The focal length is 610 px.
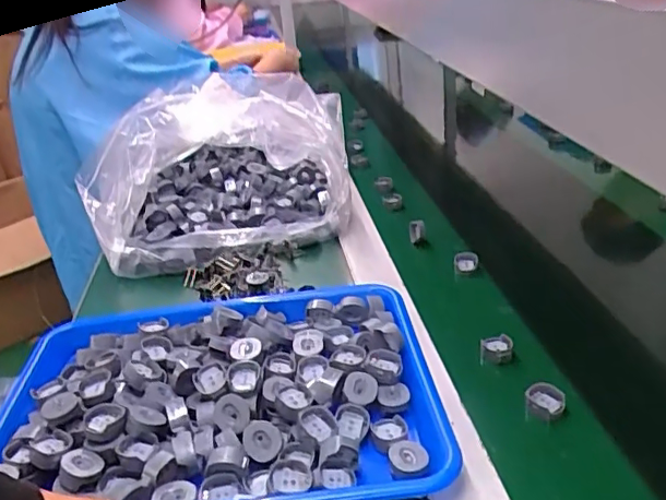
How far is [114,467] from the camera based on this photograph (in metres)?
0.420

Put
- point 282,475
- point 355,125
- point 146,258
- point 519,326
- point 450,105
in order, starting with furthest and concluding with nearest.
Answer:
point 450,105 → point 355,125 → point 146,258 → point 519,326 → point 282,475

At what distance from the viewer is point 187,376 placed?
0.476 m

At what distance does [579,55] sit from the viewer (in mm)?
550

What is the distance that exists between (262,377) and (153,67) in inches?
29.30

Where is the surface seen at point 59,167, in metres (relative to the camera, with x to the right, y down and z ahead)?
(-0.519, -0.156, 1.154)

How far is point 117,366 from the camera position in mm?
498

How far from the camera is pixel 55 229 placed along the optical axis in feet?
4.088

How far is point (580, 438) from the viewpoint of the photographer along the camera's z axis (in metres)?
0.446

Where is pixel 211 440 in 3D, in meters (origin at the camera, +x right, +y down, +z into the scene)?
(-0.085, 0.134, 0.427)

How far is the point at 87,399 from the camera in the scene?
458 mm

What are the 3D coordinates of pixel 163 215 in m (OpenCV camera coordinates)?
(-0.196, -0.040, 0.702)

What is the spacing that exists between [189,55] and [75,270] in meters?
0.499

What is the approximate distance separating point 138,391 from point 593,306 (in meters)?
1.370

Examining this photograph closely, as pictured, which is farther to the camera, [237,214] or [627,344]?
[627,344]

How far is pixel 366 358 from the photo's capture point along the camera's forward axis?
48.7 cm

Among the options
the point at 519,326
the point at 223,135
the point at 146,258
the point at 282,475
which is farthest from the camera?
the point at 223,135

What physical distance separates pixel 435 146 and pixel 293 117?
143.0 cm

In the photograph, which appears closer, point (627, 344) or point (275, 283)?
point (275, 283)

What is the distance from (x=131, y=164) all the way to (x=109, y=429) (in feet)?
1.306

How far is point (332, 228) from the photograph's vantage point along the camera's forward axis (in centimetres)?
73.8

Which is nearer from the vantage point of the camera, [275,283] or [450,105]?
[275,283]

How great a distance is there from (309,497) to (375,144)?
0.816 m
